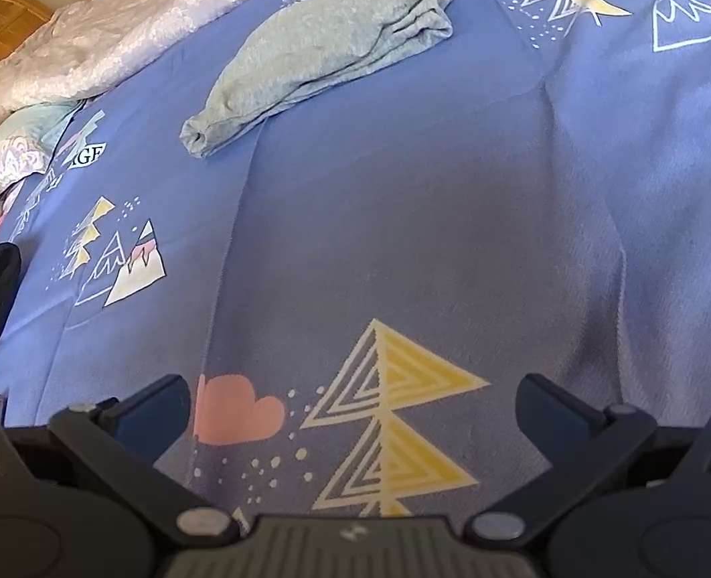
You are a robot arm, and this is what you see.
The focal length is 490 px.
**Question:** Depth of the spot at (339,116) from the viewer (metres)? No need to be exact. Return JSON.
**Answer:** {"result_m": 0.38}

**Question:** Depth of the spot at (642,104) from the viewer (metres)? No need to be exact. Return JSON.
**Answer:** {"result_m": 0.24}

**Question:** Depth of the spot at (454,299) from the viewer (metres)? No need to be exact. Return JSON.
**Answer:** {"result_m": 0.23}

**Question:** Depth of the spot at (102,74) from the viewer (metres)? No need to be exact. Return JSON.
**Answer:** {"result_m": 0.85}

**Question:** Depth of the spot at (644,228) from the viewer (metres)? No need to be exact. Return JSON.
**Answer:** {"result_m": 0.20}

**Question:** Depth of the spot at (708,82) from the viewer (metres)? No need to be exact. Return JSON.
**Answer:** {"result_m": 0.22}

